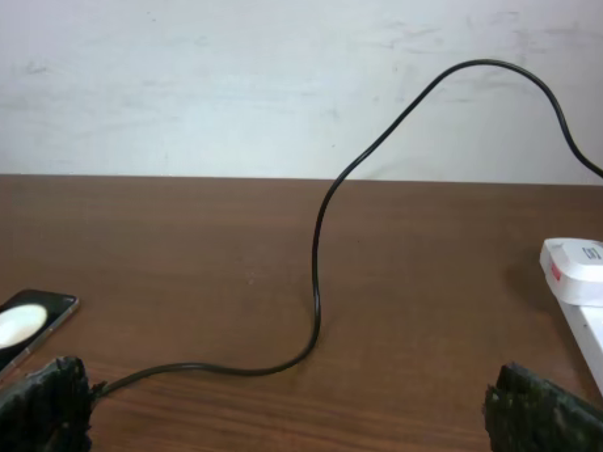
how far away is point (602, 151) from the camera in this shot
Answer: about 552 mm
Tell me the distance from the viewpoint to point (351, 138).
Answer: about 600 mm
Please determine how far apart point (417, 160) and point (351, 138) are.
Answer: about 97 mm
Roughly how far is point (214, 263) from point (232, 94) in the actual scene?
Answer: about 271 mm
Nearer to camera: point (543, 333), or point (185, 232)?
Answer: point (543, 333)
